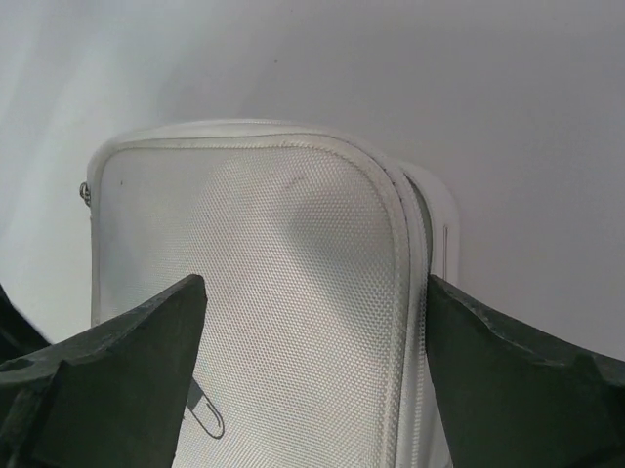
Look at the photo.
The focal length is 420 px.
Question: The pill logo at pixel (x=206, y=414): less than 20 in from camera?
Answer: yes

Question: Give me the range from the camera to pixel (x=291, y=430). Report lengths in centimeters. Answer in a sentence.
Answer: From where the picture was taken, pixel (x=291, y=430) is about 17.4 cm away.

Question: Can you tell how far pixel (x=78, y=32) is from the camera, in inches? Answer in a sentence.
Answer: Looking through the camera, pixel (x=78, y=32) is about 15.6 in away.

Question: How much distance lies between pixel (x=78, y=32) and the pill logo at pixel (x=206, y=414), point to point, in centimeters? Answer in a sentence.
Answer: From pixel (x=78, y=32) to the pill logo at pixel (x=206, y=414) it is 38.0 cm.

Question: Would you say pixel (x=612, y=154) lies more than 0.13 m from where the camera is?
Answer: yes

